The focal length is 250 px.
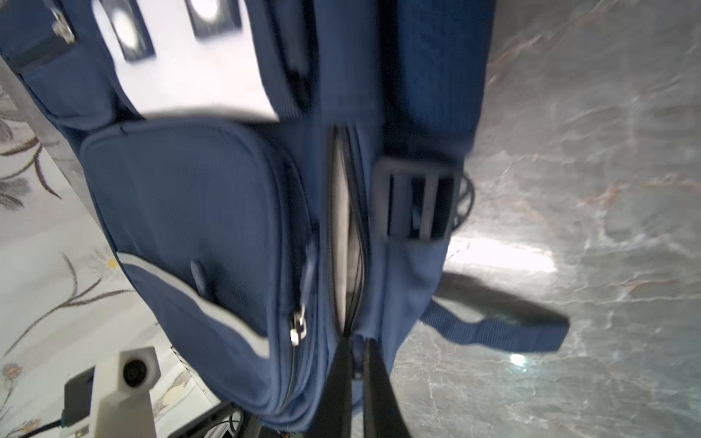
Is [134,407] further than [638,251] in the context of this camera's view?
Yes

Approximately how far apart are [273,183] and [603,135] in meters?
0.13

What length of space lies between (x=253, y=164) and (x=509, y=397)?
0.23 metres

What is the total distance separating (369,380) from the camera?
0.244 ft

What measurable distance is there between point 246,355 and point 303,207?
0.338 ft

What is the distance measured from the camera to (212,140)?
11.0 centimetres

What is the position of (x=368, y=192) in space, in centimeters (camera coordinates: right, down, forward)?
(0.6, -0.8, 9.2)

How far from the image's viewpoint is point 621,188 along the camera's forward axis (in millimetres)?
101

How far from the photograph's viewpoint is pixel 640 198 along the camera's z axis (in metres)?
0.10

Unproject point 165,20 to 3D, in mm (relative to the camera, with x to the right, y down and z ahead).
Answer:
(-74, -72, 98)

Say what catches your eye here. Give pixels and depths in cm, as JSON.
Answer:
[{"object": "gaping zipper", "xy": [347, 227], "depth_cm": 9.8}]

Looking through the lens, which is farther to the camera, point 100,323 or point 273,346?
point 100,323

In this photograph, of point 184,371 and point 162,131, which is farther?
point 184,371

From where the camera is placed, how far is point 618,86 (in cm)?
8.8

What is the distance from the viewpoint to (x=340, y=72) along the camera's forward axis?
0.07 m

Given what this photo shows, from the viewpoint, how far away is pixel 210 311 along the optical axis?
157 mm

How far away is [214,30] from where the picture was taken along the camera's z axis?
0.09m

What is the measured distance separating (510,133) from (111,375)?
0.30m
